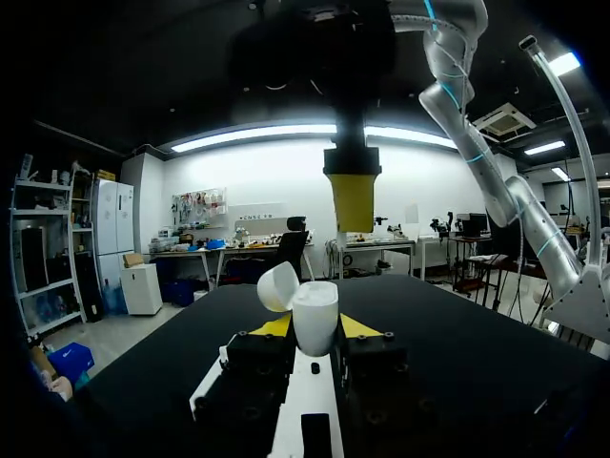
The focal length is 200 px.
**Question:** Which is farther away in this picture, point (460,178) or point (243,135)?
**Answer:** point (460,178)

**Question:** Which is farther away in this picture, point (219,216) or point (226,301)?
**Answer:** point (219,216)

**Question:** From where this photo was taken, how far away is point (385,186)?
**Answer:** approx. 3.2m

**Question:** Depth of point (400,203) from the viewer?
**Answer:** approx. 3.2m

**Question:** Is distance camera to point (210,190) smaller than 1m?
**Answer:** no

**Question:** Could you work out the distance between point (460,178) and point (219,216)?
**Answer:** approx. 4.6m

